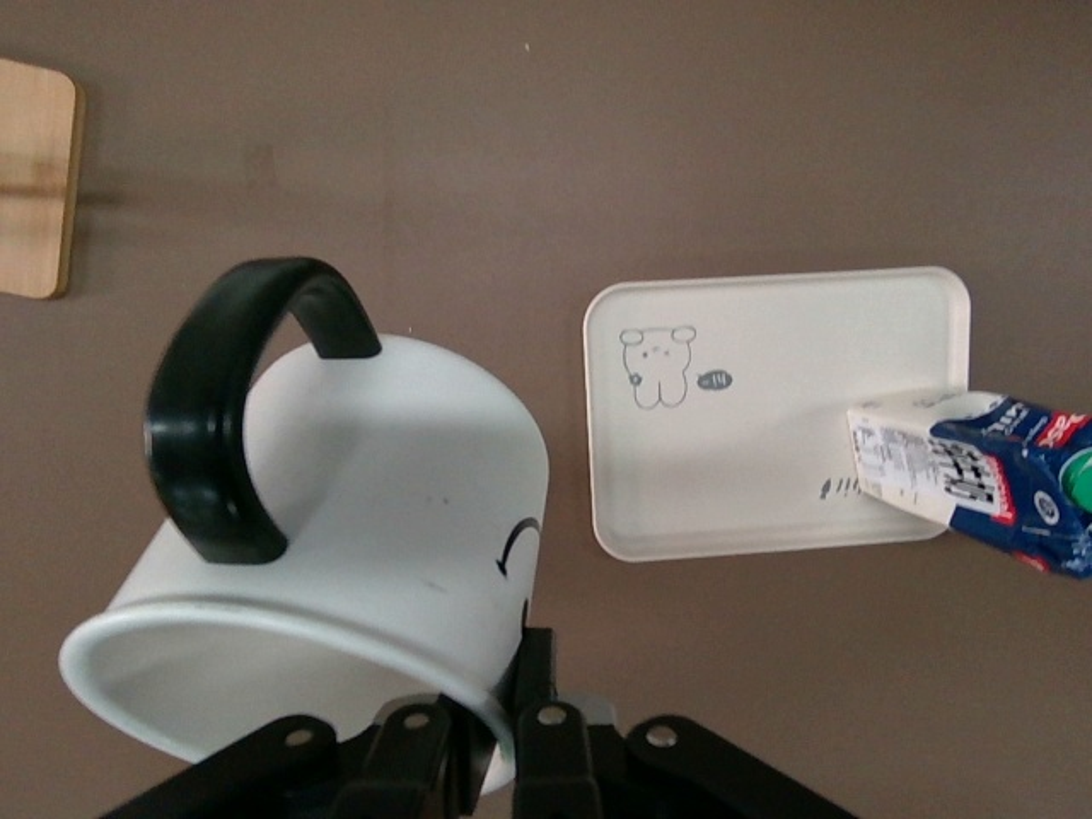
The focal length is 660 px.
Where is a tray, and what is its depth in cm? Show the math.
Location: (770, 343)
Opposite edges: (773, 276), (788, 550)
Apparent size = sqrt((788 - 773)^2 + (550 - 276)^2) = 274 px
Real size: about 22.3 cm
Depth = focal length * real size / apparent size = 660 * 22.3 / 274 = 53.7 cm
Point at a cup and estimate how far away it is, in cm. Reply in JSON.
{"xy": [343, 511], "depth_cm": 13.0}
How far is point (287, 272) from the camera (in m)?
0.119
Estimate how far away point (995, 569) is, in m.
0.559
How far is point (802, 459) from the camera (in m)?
0.536
